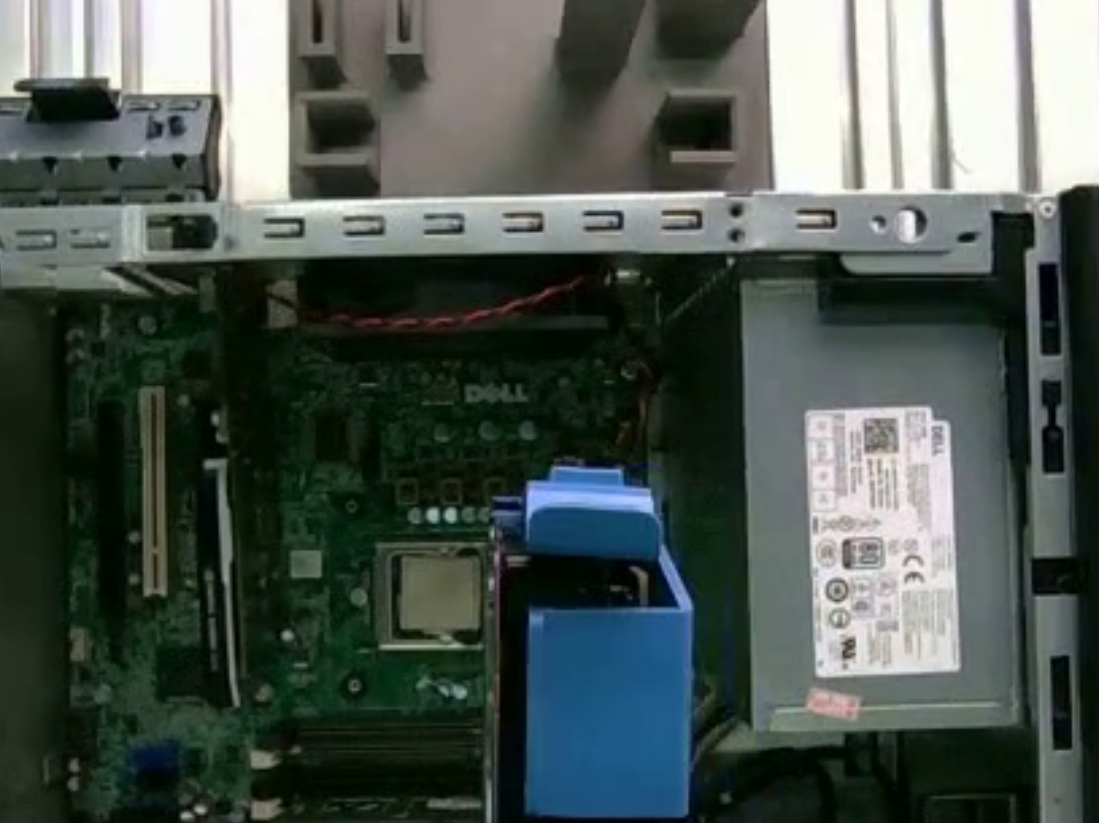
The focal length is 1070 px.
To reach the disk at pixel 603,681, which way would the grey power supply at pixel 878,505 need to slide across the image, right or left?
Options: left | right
left
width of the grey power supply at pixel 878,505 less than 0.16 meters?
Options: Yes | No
Yes
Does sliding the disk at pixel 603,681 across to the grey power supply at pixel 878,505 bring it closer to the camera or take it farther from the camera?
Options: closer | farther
farther
